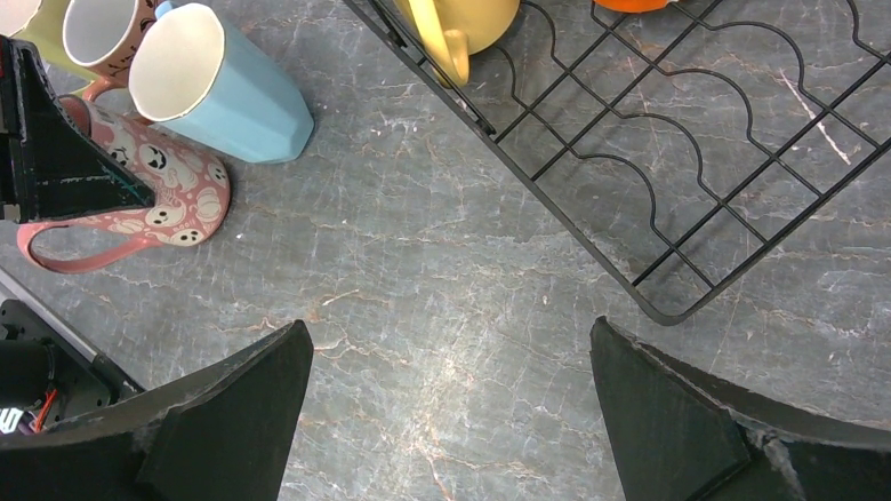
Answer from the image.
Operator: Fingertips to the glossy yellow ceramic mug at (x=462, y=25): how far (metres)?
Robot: 0.238
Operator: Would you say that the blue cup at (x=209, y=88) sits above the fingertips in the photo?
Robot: yes
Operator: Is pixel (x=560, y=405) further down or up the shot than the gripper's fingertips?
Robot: down
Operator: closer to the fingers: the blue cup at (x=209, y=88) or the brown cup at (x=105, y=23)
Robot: blue cup
